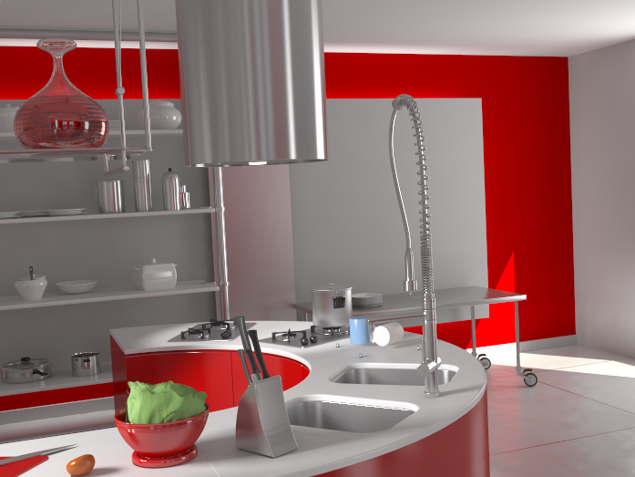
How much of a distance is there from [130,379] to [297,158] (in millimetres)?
1182

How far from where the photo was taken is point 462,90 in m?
6.83

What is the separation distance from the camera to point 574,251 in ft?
23.9

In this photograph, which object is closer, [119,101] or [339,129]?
[119,101]

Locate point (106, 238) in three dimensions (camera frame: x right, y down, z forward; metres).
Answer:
(-1.45, 0.00, 5.57)

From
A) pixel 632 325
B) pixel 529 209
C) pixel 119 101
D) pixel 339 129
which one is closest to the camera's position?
pixel 119 101

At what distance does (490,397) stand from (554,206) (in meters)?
2.25

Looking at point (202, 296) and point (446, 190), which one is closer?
point (202, 296)

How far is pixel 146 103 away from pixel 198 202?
4058 mm

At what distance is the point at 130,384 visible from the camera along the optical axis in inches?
77.1

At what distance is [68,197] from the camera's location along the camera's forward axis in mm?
5478

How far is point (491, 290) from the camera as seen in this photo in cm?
621

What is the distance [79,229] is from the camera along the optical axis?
5.51 metres

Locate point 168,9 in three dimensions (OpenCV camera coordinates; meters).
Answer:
(-0.86, -1.32, 4.71)

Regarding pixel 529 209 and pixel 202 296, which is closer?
pixel 202 296

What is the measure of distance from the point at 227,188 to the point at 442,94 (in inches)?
83.9

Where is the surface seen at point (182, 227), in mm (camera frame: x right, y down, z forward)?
(-954, -77, 5749)

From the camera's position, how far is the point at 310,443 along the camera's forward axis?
204 centimetres

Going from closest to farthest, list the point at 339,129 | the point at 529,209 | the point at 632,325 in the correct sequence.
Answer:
the point at 339,129, the point at 632,325, the point at 529,209

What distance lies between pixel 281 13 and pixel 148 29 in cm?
218

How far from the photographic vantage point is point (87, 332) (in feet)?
18.2

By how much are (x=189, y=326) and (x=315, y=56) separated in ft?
4.80

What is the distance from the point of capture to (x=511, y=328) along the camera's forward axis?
279 inches
